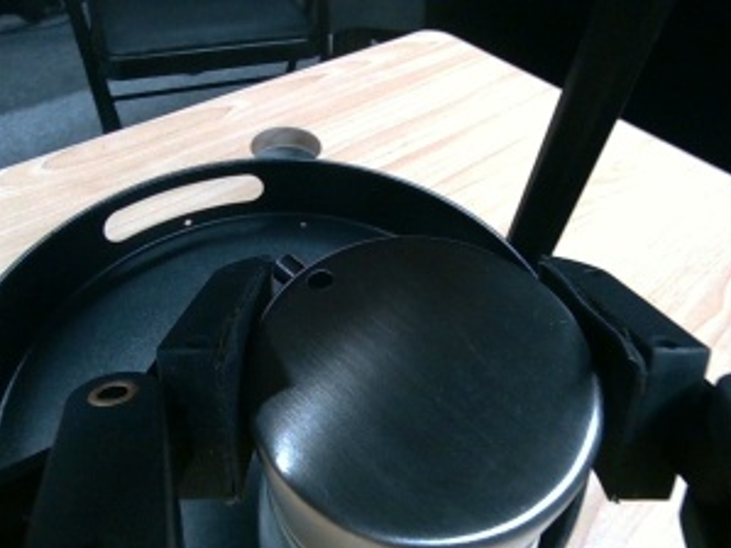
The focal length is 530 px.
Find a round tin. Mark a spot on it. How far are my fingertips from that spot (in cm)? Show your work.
Where the fingertips would meet: pixel (407, 329), depth ≈ 11.4 cm
Round tin: pixel (419, 404), depth ≈ 7.4 cm
Forward = object depth − fingertip depth = 7.4 − 11.4 = -4.0 cm
Right of the fingertips ≈ -0.2 cm
Down from the fingertips ≈ 0.8 cm
Total distance = √(forward² + right² + down²) = √((-4.0)² + (-0.2)² + 0.8²) = 4.1 cm
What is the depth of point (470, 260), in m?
0.091
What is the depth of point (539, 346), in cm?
8.0
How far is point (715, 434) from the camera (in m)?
0.069
